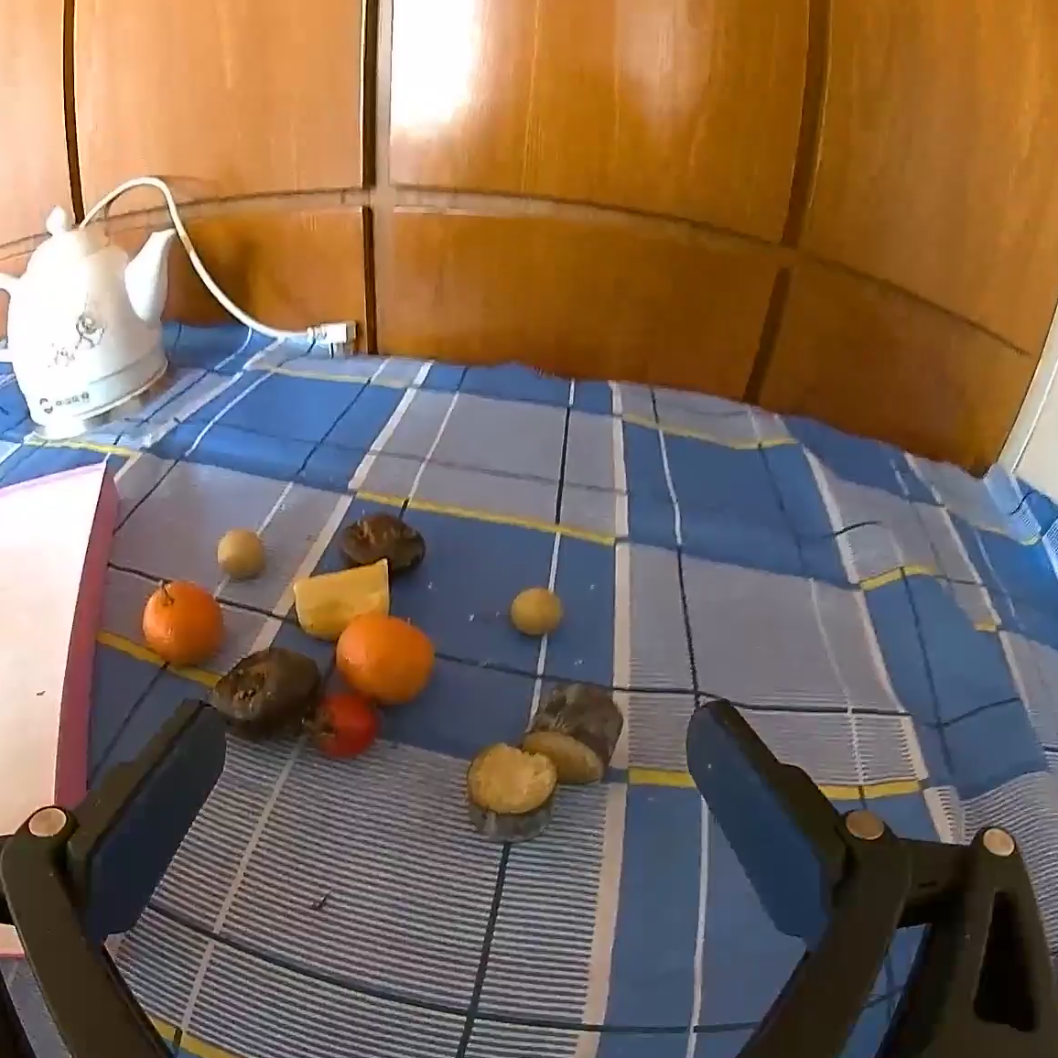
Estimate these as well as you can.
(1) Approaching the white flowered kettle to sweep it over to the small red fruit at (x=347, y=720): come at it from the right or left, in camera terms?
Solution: left
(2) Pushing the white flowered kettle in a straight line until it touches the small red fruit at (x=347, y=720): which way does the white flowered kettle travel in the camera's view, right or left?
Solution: right
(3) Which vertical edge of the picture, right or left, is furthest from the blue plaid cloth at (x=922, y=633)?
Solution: left
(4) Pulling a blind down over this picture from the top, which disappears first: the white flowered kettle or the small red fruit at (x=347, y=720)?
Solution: the white flowered kettle
